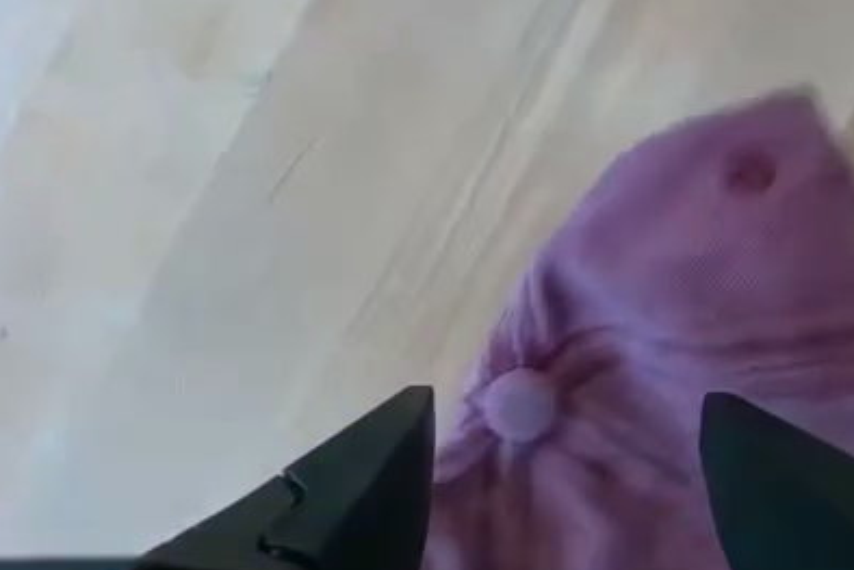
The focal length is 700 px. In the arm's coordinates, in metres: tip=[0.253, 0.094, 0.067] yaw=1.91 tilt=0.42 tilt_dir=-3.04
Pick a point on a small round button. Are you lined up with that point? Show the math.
Small round button: pixel (519, 399)
Spot straight below the gripper: (544, 403)
Error right in the image ≈ -0.006 m
Error up in the image ≈ 0.001 m
Image right, in the arm's axes = (cos(yaw), sin(yaw)) = (cos(1.91), sin(1.91)) = (-0.333, 0.943)
Image up, in the arm's axes = (-sin(yaw), cos(yaw)) = (-0.943, -0.333)
Move = error right × image right + error up × image up = -0.006 × (-0.333, 0.943) + 0.001 × (-0.943, -0.333) = (0.001, -0.006) m
New position = tip + move = (0.253, 0.094) + (0.001, -0.006) = (0.254, 0.088) m
Distance to move = √(0.001² + (-0.006)²) = 0.006 m
Lined up (within 0.02 m)? 0.006 < 0.02, so yes
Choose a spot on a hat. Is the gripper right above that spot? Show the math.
Hat: pixel (686, 324)
Spot straight below the gripper: (544, 403)
Error right in the image ≈ 0.027 m
Error up in the image ≈ 0.017 m
Image right, in the arm's axes = (cos(yaw), sin(yaw)) = (cos(1.91), sin(1.91)) = (-0.333, 0.943)
Image up, in the arm's axes = (-sin(yaw), cos(yaw)) = (-0.943, -0.333)
Move = error right × image right + error up × image up = 0.027 × (-0.333, 0.943) + 0.017 × (-0.943, -0.333) = (-0.025, 0.020) m
New position = tip + move = (0.253, 0.094) + (-0.025, 0.020) = (0.228, 0.114) m
Distance to move = √((-0.025)² + 0.020²) = 0.032 m
Lined up (within 0.02 m)? 0.032 ≥ 0.02, so no
